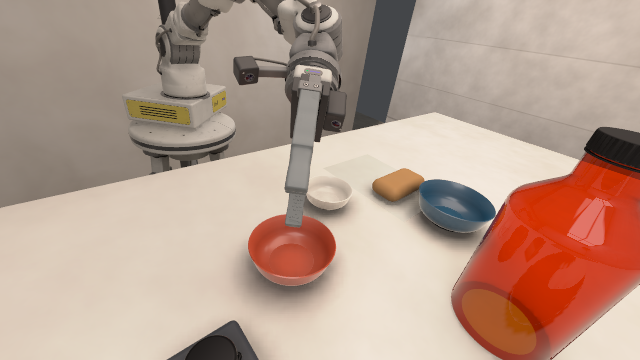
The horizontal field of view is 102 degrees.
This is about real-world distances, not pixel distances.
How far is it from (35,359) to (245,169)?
48.1 cm

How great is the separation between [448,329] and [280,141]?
6.848ft

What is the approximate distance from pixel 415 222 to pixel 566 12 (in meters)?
1.488

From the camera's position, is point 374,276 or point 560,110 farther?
point 560,110

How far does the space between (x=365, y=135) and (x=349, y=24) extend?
5.432 feet

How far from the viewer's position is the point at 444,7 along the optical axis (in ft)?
5.405

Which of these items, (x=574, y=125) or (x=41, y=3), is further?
(x=574, y=125)

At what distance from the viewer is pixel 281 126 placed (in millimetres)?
2249

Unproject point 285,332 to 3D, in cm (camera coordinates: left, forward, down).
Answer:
(4.6, 35.1, 20.5)

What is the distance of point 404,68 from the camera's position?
195.4cm

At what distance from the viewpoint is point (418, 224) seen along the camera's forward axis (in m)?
0.583

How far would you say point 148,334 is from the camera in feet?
1.084

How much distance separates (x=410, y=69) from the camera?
6.303 feet

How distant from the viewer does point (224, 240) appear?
0.478m

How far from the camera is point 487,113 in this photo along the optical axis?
1622mm

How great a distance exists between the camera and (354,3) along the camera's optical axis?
2.148m

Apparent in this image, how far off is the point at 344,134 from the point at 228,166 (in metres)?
0.474

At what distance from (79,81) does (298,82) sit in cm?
162.8

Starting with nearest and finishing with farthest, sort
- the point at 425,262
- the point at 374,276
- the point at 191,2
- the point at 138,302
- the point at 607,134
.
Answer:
the point at 607,134 < the point at 138,302 < the point at 374,276 < the point at 425,262 < the point at 191,2

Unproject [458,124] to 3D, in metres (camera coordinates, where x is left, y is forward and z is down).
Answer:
(-0.687, 1.297, -0.275)

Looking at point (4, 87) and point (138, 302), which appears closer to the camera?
point (138, 302)

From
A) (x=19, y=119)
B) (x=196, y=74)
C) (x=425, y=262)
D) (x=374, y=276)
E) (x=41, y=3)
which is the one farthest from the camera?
(x=19, y=119)

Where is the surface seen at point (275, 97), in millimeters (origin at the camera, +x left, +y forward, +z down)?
(354, 2078, -656)
